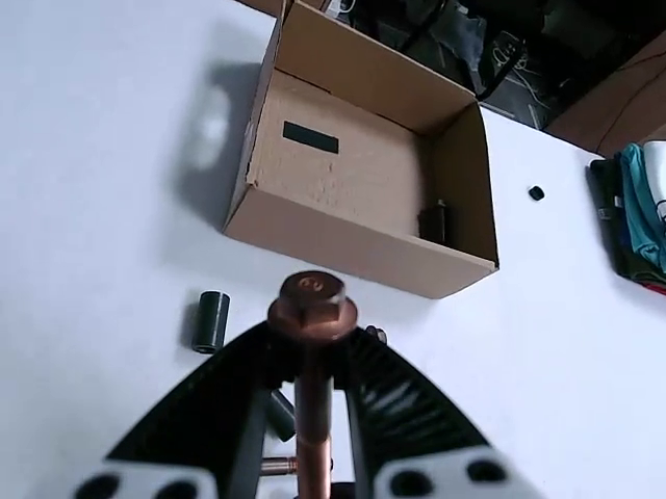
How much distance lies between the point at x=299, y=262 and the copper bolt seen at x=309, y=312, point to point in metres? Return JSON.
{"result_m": 0.230}

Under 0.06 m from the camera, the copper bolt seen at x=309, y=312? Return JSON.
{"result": false}

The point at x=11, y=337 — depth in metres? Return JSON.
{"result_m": 0.242}

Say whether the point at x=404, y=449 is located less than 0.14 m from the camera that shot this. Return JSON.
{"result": true}

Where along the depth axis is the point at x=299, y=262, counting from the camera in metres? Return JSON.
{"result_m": 0.344}

